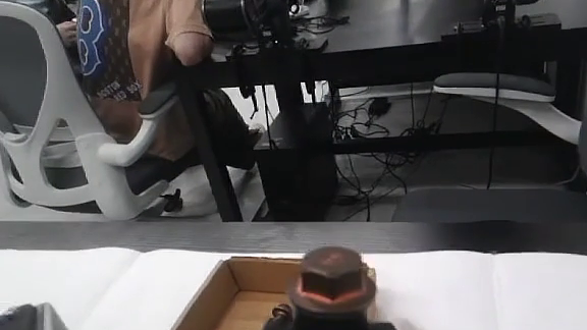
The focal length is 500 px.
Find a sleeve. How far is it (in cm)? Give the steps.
Pixel: (184, 17)
Edge pixels: (165, 23), (204, 21)
Span in the image = √((204 − 165)² + (23 − 21)²) = 39 px
Physical span ≈ 10.3 cm
Depth = focal length × physical span / span in the image = 500 × 10.3 / 39 = 132.1 cm
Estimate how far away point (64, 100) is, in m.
1.29
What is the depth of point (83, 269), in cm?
58.7
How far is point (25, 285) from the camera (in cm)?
57.8
